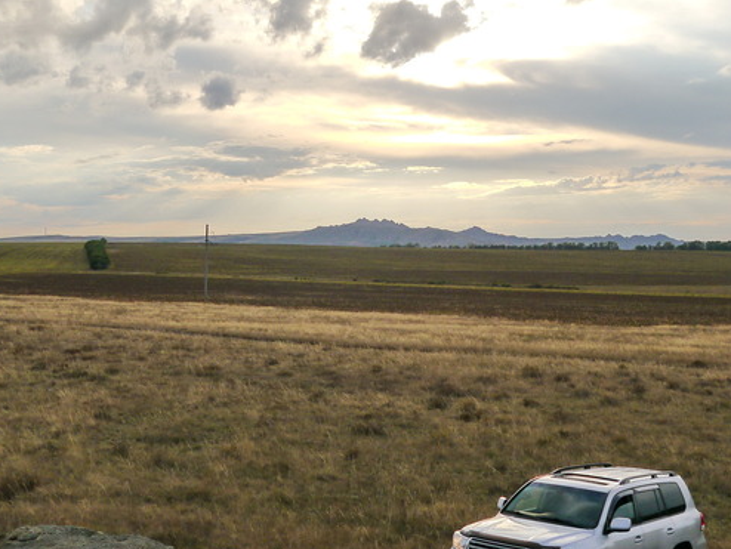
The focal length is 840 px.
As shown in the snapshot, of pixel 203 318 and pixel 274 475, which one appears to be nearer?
pixel 274 475

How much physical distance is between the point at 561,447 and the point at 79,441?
1237 centimetres

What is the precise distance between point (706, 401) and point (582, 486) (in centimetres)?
1774

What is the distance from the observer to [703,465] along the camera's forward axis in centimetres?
2049

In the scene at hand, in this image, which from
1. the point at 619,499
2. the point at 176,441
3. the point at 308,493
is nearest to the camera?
the point at 619,499

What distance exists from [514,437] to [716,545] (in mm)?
7886

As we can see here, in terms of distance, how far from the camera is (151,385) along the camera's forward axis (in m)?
29.5

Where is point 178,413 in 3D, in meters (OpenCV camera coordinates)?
(-5.62, 4.16, 25.29)

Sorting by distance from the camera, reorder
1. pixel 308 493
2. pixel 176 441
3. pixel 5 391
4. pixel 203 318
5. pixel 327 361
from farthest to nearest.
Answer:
pixel 203 318 → pixel 327 361 → pixel 5 391 → pixel 176 441 → pixel 308 493

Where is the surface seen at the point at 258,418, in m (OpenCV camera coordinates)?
(-3.15, 4.19, 24.77)

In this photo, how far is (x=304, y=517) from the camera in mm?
16253

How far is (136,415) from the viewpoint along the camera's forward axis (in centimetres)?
2523

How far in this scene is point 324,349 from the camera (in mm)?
40298

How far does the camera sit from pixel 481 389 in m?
30.2

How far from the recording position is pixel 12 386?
28.9 meters

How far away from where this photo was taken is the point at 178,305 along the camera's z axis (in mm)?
73315

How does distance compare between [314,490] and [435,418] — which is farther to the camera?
[435,418]

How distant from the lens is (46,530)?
12671 millimetres

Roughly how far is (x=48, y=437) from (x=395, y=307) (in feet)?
193

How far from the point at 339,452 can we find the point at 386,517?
15.8 feet

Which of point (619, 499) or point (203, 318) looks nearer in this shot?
point (619, 499)

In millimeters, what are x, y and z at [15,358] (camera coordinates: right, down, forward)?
(-14684, 3546, 35028)

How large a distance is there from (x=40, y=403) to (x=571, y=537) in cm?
1952
